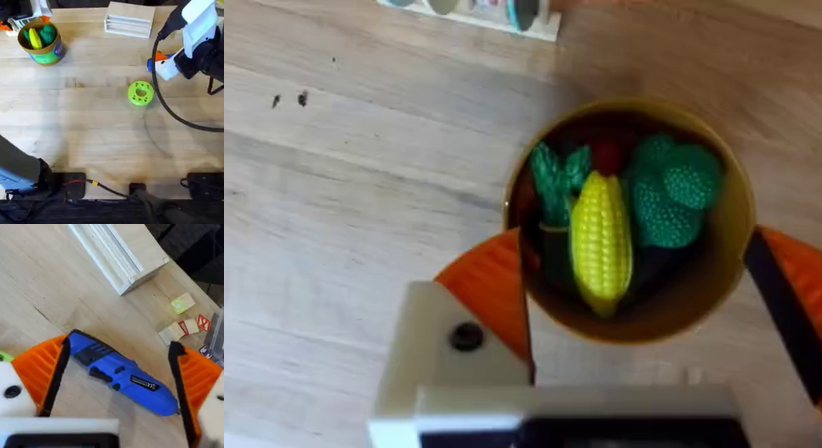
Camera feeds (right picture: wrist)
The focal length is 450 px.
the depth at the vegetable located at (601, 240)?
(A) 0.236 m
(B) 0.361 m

A

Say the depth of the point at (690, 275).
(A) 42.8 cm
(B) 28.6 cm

B

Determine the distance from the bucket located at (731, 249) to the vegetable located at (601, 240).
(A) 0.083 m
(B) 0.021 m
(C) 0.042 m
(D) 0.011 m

A

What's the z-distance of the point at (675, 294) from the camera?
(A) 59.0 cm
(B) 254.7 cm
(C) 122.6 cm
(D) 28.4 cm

D

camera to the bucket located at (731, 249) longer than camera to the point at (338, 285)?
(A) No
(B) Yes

A

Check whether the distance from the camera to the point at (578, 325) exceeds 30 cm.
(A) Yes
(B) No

B

